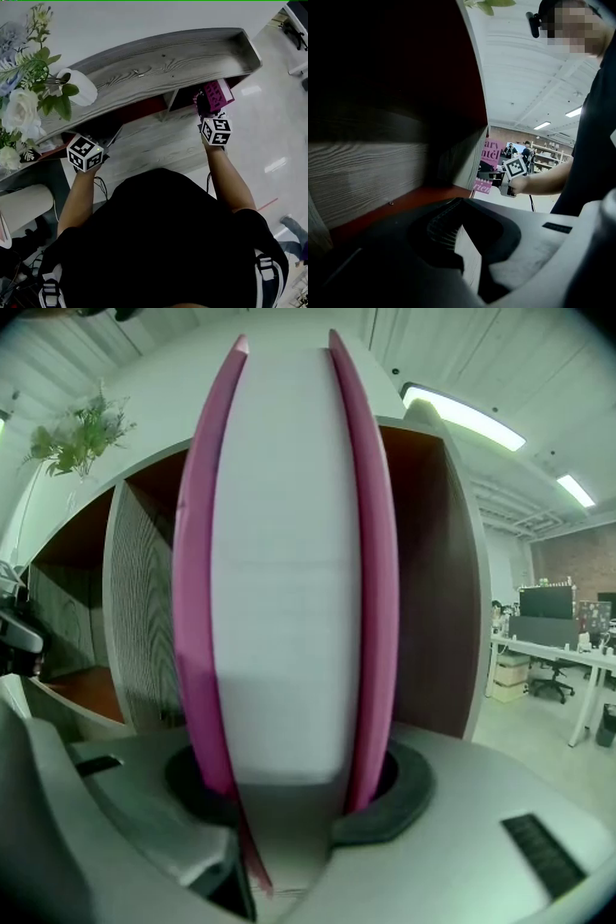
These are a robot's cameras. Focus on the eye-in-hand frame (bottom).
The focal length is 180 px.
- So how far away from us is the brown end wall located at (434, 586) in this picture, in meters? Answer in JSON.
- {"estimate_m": 0.131}
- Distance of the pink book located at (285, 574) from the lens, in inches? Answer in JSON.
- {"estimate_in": 1.6}
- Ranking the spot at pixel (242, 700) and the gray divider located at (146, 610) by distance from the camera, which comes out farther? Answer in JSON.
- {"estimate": "gray divider located at (146, 610)"}
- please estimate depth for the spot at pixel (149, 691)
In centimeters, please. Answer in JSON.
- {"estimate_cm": 11.8}
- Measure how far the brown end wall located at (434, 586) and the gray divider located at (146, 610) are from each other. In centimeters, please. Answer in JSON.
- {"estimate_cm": 24.4}
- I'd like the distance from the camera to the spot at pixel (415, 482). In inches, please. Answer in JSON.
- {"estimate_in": 5.0}
